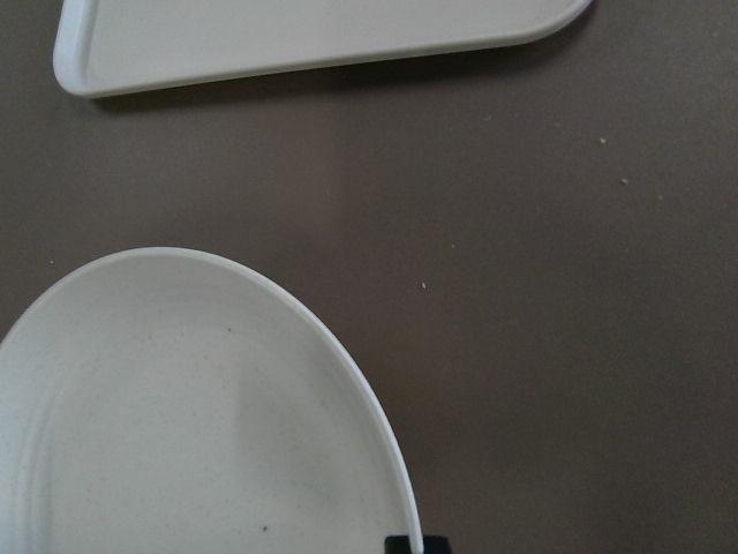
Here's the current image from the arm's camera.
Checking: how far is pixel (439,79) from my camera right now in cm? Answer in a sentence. Its depth is about 23.5 cm.
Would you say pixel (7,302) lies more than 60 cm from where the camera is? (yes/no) No
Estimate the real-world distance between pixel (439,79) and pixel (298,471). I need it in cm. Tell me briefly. roughly 17.2 cm
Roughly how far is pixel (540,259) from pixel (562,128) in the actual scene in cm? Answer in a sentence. The distance is about 5.3 cm.
